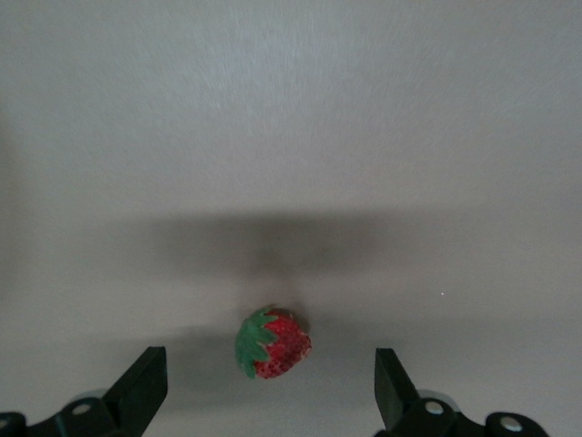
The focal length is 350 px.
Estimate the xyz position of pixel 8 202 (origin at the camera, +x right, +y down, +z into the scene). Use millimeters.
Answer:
(-132, -9, 162)

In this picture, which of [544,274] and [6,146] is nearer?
[6,146]

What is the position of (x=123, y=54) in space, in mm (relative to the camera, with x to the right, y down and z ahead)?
(-74, -73, 152)

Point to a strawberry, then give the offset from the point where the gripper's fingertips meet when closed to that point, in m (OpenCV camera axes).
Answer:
[273,344], offset (0.001, -0.008, -0.007)

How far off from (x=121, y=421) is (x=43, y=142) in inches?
4.91

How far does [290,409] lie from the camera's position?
187 millimetres

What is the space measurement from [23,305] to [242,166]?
0.418 feet

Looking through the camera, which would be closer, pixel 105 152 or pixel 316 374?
pixel 105 152

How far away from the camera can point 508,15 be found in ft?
0.51

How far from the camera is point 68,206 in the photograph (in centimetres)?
16.3

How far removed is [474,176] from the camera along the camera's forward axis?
16.8 cm

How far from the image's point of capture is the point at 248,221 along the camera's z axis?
0.549 feet

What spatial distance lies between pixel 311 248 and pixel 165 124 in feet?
0.29

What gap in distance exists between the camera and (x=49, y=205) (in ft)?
0.53

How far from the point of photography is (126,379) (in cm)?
12.1

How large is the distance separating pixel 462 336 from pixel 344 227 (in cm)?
8.7

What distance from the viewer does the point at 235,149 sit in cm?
16.1
